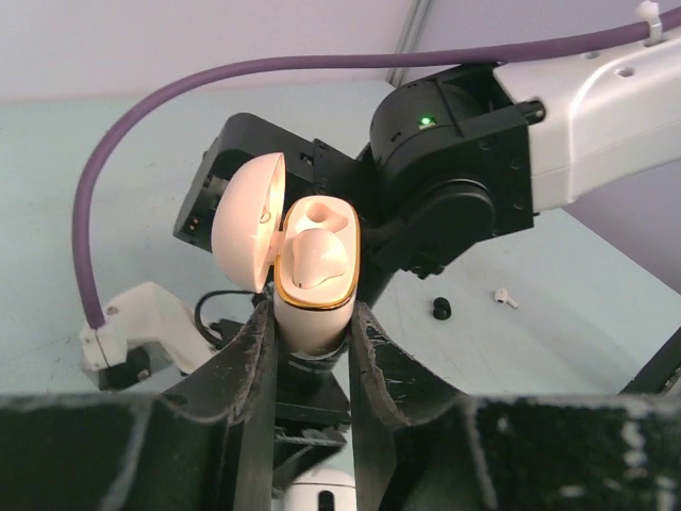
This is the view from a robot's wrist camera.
How far into the scene is the spot at (597, 294), counting from the camera? Round it.
Answer: around 25 in
From where this photo was taken, how far away is the spot at (230, 273)? Round it.
Answer: around 4 in
I'm trying to tell which is farther from the camera, the spot at (57, 82) or the spot at (614, 162).
Answer: the spot at (57, 82)
Which one is more distant from the lens: the spot at (16, 334) or the spot at (384, 137)?
Answer: the spot at (16, 334)
